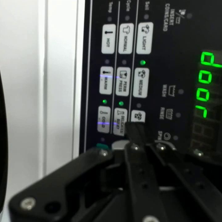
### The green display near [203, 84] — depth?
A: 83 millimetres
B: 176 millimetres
B

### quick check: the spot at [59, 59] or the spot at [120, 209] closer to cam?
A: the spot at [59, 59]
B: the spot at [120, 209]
B

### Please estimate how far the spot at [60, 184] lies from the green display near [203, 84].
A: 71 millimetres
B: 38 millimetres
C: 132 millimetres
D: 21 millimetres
C

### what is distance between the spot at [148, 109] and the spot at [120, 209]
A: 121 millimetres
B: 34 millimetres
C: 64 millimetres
A

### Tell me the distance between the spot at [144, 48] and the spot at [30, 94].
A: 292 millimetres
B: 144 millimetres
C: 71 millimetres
B

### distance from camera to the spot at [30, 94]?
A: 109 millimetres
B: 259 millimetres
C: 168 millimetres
B

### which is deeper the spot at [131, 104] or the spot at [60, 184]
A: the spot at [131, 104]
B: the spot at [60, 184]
A

